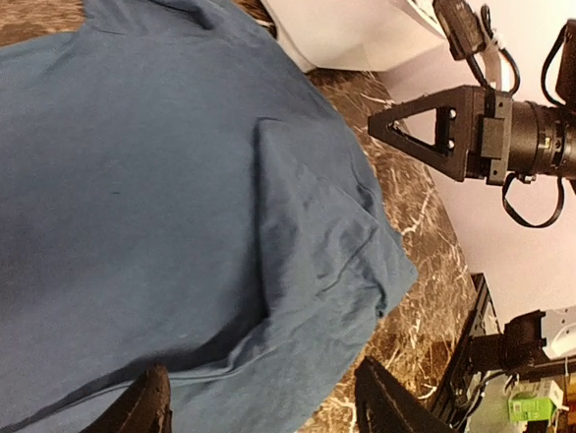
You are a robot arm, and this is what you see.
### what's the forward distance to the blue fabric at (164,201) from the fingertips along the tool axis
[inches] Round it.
6 inches

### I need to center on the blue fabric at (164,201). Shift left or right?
left

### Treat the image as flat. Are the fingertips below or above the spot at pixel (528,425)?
above

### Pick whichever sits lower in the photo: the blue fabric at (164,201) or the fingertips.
the fingertips

